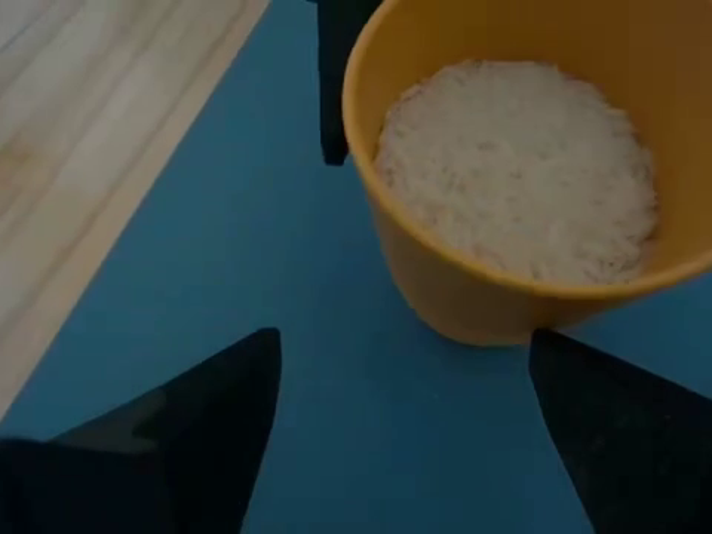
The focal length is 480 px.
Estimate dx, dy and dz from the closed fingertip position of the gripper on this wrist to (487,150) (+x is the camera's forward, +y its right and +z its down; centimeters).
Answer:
(0.1, 1.7, -4.7)

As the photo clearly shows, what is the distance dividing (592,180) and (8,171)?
24.5cm

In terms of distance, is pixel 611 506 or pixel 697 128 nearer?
pixel 611 506

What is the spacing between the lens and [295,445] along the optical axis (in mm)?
158

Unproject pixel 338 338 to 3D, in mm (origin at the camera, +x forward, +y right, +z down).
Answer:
(177, -6, 26)

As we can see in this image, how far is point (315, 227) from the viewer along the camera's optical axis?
0.665 feet

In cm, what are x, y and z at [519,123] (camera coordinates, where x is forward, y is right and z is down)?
(11.3, 3.9, -3.4)

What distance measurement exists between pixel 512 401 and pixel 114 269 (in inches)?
6.30

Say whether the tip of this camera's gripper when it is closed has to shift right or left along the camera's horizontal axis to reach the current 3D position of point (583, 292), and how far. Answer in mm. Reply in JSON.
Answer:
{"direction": "right", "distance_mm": 23}

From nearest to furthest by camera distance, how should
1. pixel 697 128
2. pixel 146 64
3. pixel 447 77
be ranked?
pixel 697 128
pixel 447 77
pixel 146 64

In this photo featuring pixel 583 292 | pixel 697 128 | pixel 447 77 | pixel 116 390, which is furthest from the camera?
pixel 116 390

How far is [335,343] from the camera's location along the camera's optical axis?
17.6cm

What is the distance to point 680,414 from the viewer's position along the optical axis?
65 millimetres

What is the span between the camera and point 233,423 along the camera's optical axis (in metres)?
0.08

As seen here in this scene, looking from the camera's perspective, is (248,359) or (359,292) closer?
(248,359)

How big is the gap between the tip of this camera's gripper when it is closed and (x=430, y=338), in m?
0.07

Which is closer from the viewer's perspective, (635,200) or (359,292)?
(635,200)

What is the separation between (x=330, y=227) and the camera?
7.97 inches

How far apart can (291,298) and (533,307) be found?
0.11m

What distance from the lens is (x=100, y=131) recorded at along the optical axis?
237 mm

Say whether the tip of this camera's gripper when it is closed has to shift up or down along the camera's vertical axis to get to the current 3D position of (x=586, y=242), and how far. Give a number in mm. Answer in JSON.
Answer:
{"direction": "up", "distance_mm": 25}

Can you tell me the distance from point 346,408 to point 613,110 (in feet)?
0.39

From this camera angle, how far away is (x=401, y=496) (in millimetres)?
149

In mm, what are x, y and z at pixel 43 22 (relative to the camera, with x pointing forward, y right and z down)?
(284, -182, -142)

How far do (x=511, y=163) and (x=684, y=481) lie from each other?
0.07m

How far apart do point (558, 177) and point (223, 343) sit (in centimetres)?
12.7

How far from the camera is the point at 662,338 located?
0.572 ft
